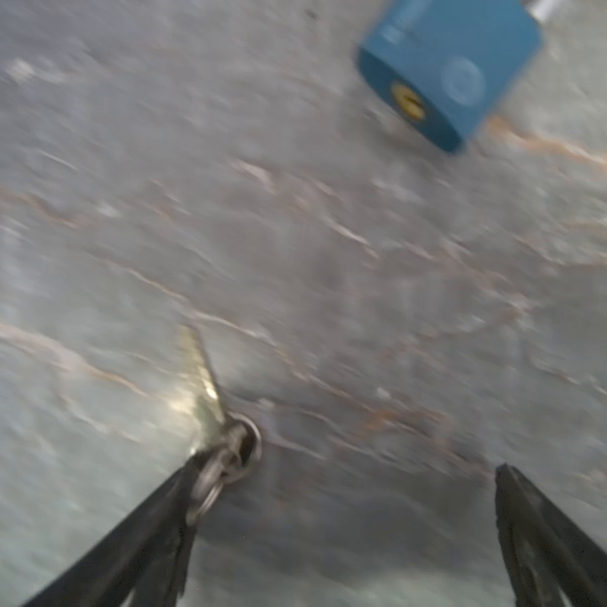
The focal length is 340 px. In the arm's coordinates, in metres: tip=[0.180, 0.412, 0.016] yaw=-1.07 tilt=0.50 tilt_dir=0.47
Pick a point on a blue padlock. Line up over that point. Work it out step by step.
Blue padlock: at (443, 53)
Where the gripper would land: (342, 477)
Error right in the picture ≈ 0.025 m
Error up in the picture ≈ 0.106 m
Picture right, in the arm's axes = (cos(yaw), sin(yaw)) = (cos(-1.07), sin(-1.07)) = (0.480, -0.877)
Picture up, in the arm's axes = (-sin(yaw), cos(yaw)) = (0.877, 0.480)
Move = error right × picture right + error up × picture up = 0.025 × (0.480, -0.877) + 0.106 × (0.877, 0.480) = (0.105, 0.029) m
Goal = tip + move = (0.180, 0.412) + (0.105, 0.029) = (0.285, 0.441) m
Length of the move = √(0.105² + 0.029²) = 0.109 m
Lined up already (within 0.02 m)? 0.109 ≥ 0.02, so no
